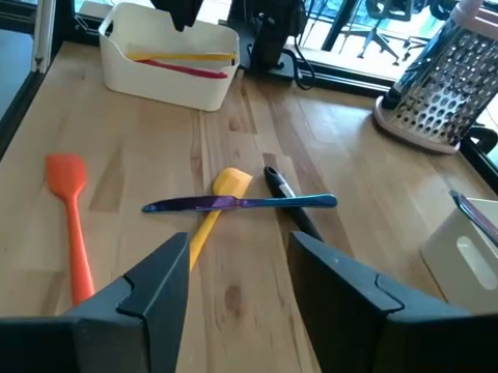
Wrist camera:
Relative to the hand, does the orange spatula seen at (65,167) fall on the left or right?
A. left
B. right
A. left
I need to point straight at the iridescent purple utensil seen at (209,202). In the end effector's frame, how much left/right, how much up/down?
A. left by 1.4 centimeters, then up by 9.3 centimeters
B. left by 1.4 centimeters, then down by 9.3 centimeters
B. left by 1.4 centimeters, then down by 9.3 centimeters
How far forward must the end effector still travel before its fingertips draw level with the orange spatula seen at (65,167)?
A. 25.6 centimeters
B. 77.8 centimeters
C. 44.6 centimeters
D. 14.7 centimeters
A. 25.6 centimeters
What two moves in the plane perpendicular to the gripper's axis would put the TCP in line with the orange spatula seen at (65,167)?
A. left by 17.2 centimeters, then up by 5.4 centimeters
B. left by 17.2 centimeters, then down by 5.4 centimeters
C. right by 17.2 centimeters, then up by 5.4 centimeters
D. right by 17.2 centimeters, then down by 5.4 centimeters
B. left by 17.2 centimeters, then down by 5.4 centimeters
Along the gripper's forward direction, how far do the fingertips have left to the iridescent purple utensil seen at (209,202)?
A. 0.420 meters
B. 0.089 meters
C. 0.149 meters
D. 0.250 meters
D. 0.250 meters
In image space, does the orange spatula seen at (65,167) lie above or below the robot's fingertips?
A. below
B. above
B. above
